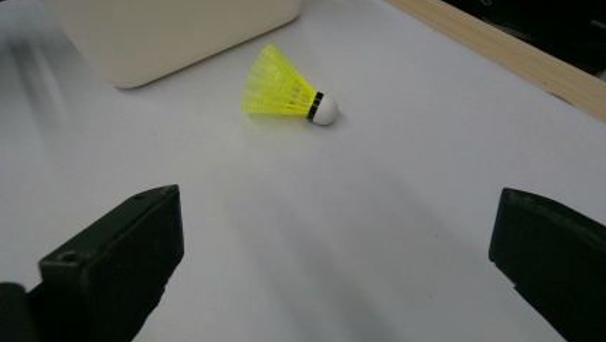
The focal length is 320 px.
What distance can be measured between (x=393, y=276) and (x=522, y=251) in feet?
0.47

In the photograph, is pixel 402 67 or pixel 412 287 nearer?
pixel 412 287

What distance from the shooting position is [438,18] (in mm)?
418

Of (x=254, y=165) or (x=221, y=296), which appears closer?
(x=221, y=296)

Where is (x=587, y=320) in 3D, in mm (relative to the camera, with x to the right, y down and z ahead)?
(59, 31, 65)

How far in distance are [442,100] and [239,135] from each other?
19.8 cm

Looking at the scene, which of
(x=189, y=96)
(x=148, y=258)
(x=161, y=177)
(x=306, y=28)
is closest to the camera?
(x=148, y=258)

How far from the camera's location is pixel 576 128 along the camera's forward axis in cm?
28.1

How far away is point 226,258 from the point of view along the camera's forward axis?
22.3 cm

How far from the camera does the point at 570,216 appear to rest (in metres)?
0.07

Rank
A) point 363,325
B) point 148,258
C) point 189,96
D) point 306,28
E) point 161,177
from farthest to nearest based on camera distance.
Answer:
point 306,28 → point 189,96 → point 161,177 → point 363,325 → point 148,258

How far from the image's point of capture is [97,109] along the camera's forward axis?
12.34 inches

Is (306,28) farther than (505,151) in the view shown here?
Yes

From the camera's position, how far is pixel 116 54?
0.29 meters

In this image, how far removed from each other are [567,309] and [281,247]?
0.17 m

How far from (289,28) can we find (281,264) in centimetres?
28.8

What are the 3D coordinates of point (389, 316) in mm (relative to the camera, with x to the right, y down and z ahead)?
(54, 92, 198)

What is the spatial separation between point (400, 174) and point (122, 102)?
279 millimetres

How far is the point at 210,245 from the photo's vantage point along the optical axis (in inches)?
9.02

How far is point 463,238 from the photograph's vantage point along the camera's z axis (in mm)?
224

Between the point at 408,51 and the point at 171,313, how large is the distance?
338 mm

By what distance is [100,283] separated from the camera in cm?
5.6

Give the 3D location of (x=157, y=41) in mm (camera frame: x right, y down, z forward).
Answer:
(-138, -123, 297)
